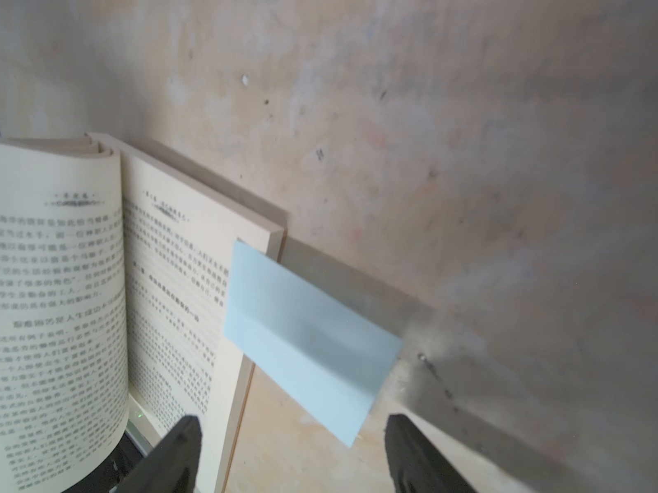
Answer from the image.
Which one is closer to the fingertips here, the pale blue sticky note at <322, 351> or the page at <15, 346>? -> The pale blue sticky note
